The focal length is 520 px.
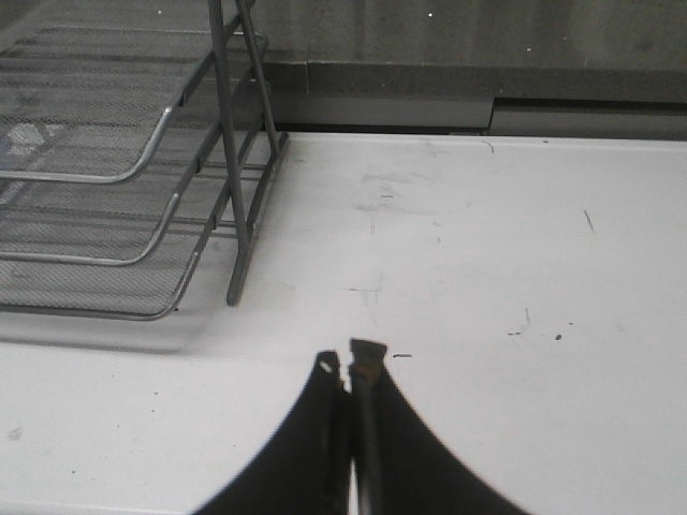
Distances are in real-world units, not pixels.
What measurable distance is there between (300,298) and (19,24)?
15.24 inches

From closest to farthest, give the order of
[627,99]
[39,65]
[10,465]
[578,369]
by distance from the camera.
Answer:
[10,465] < [578,369] < [39,65] < [627,99]

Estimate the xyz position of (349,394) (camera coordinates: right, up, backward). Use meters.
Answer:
(0.000, -0.027, -0.094)

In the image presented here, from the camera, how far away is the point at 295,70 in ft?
1.913

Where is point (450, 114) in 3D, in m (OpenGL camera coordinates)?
(0.119, 0.153, -0.610)

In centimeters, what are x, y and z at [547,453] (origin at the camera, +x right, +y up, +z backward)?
(13.3, -13.7, -35.1)

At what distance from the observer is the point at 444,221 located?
522mm

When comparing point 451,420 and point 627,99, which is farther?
point 627,99

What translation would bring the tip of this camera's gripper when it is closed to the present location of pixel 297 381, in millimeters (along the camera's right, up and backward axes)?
(-38, -70, -278)

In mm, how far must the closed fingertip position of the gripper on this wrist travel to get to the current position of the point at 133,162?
269

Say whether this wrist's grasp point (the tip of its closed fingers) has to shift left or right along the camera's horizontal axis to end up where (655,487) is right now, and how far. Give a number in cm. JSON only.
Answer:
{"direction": "right", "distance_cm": 19.3}

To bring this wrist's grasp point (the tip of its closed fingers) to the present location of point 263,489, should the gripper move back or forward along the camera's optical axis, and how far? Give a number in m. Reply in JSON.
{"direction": "back", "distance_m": 0.051}

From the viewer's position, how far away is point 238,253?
18.69 inches

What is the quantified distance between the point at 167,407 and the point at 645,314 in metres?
0.381

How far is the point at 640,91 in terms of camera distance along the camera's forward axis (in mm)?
572

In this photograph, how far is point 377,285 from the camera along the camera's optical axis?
46.2 cm

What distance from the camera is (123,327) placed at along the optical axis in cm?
43.4

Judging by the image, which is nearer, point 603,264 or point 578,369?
point 578,369

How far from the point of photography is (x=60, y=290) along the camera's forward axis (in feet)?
1.510

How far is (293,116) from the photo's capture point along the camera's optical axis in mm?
627

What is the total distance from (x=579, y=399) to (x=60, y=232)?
47.3 cm

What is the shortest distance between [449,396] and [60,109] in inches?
14.02

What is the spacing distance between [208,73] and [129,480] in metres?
0.291

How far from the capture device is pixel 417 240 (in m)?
0.503

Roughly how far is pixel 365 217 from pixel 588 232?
8.44 inches

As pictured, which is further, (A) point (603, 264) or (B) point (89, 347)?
(A) point (603, 264)

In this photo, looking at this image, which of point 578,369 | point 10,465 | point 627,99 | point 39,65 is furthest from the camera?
point 627,99
